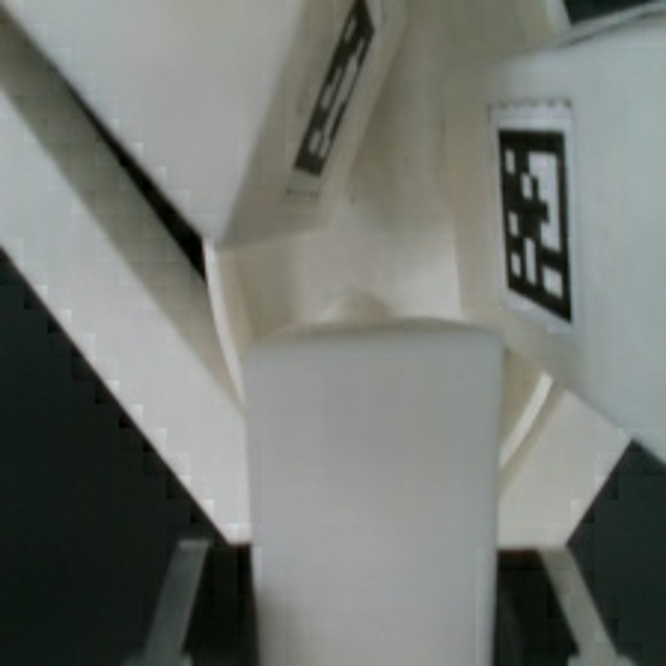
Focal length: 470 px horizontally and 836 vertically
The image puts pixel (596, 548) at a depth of 0.172 metres.
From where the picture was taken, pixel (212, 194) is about 0.063 metres away.
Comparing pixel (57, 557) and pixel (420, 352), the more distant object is pixel (57, 557).
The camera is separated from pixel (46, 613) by 0.179 metres.
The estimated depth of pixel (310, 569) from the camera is 0.070 metres.
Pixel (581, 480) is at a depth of 0.135 metres.
